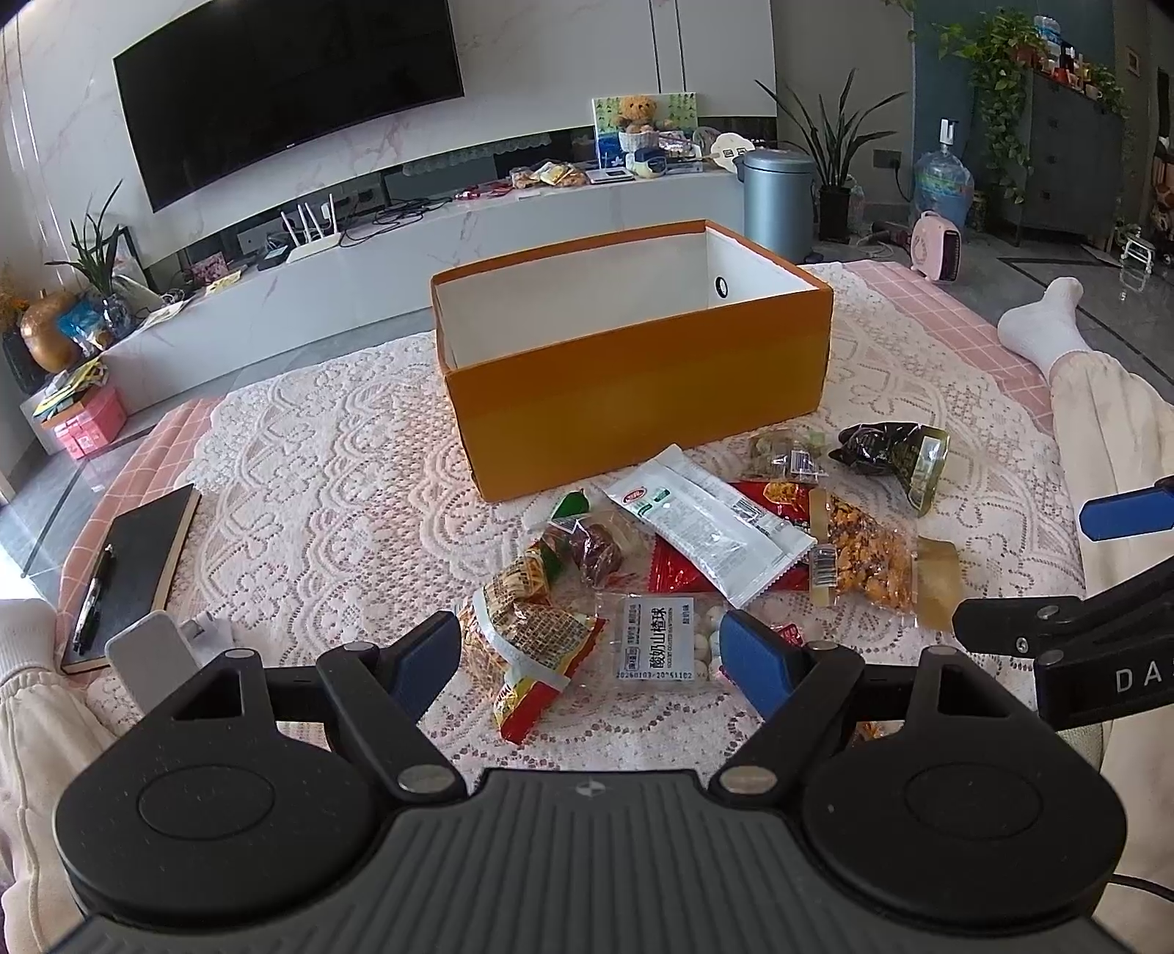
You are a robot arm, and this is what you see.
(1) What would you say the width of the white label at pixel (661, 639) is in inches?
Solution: 1.5 inches
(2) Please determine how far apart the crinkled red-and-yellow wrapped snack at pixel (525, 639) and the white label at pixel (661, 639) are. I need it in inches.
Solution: 3.0 inches
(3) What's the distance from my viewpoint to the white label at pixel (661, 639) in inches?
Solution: 11.4 inches
